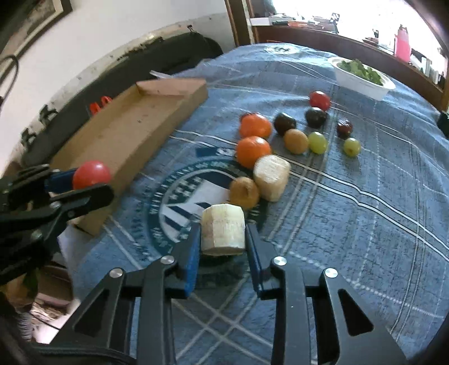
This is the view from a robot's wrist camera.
What's the grasp width for the pale peeled chunk at column 272, row 170 in cm? Just the number.
3.0
So how far away from us is the pale peeled chunk at column 272, row 170 in this picture in cm? Just the number.
13.8
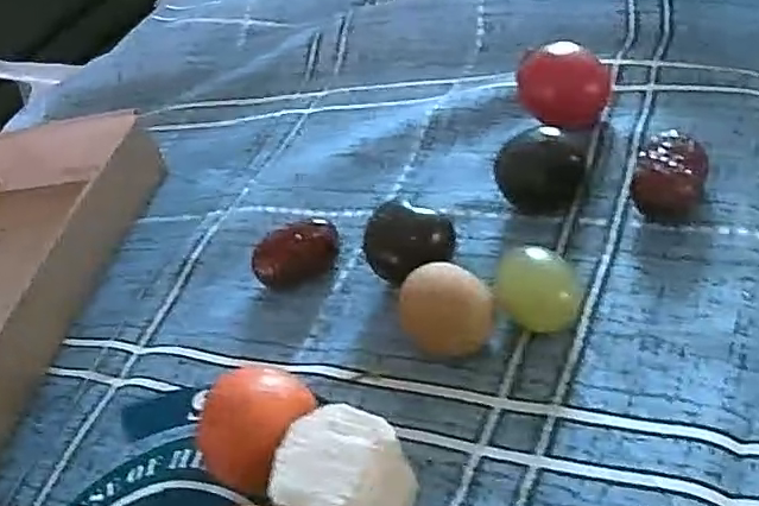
What's the grasp width for the green grape at column 536, row 283 in cm? Just the number.
2.6
So how far away from us is the green grape at column 536, row 283 in this picture in cm? Just the number.
19.0
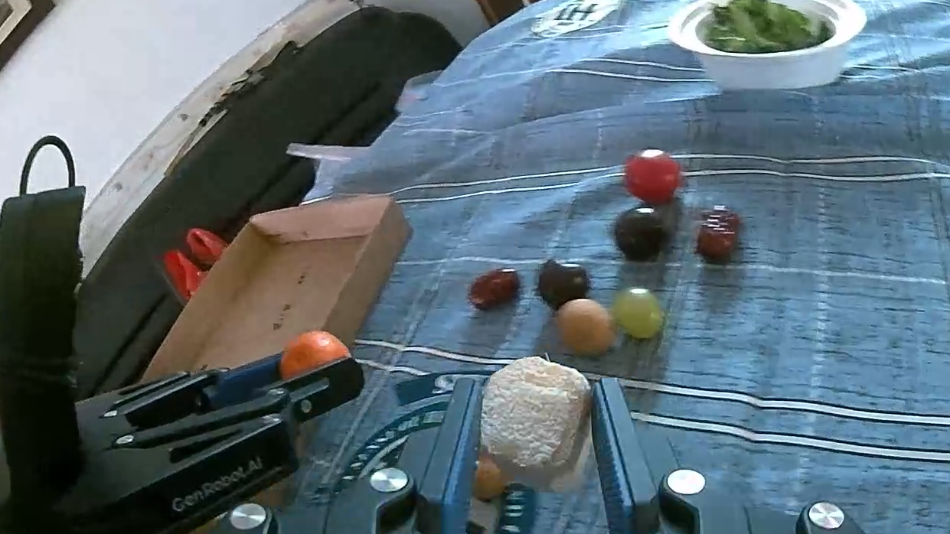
What's the grasp width for the tan round fruit at column 587, row 332 in cm? Just the number.
2.5
So how far away from us is the green grape at column 634, row 307 in this picture in cm? Just the number.
20.8
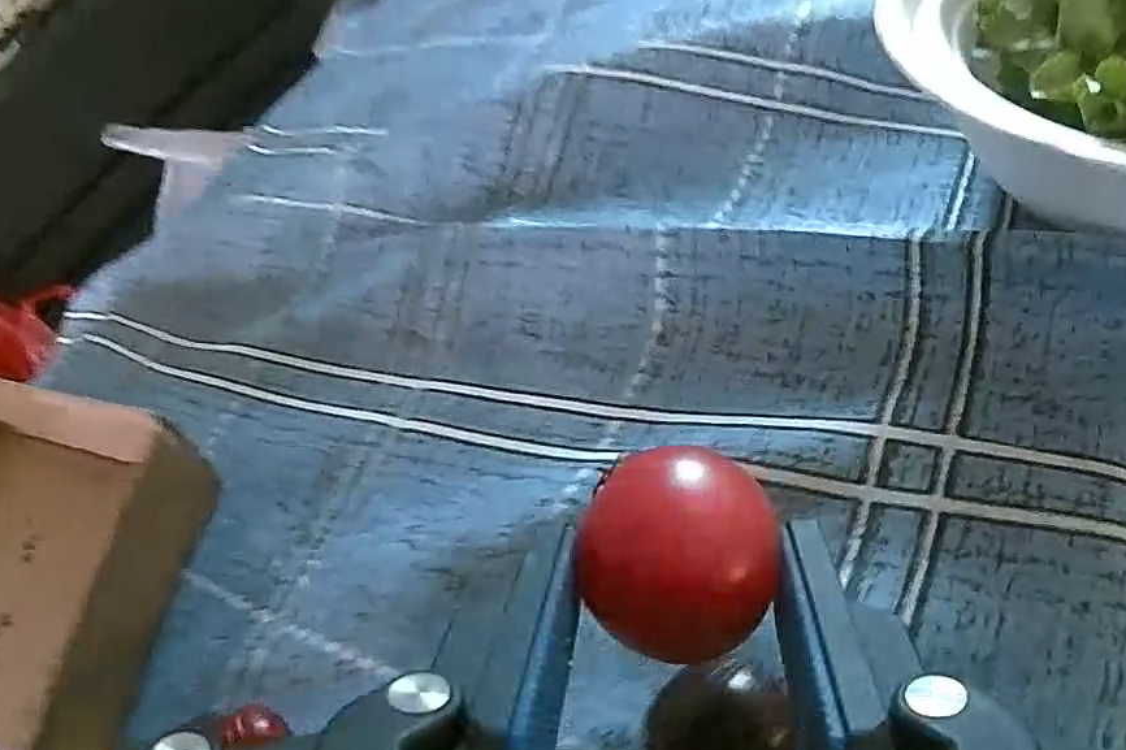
What's the grasp width for the tomato at column 676, row 536 in cm? Just the number.
2.9
So how far away from us is the tomato at column 676, row 536 in this picture in cm? Just the number.
10.6
